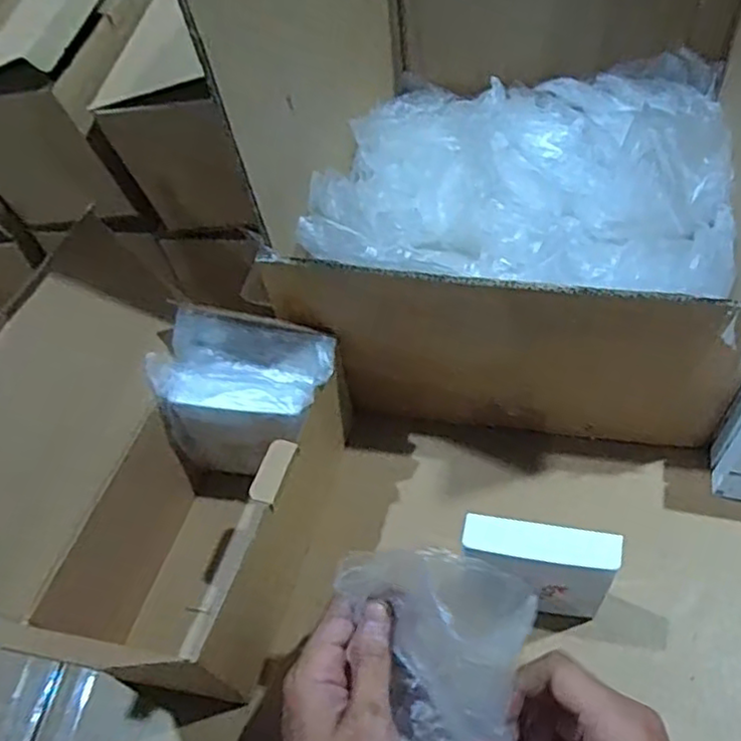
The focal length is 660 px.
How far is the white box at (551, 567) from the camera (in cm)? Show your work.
Endpoints: (460, 542), (621, 566)
True span ~ 9.7 cm
Span in pixels = sqrt((621 - 460)**2 + (566 - 542)**2) = 163 px
Depth = focal length * true span / span in pixels = 660 * 9.7 / 163 = 39.3 cm
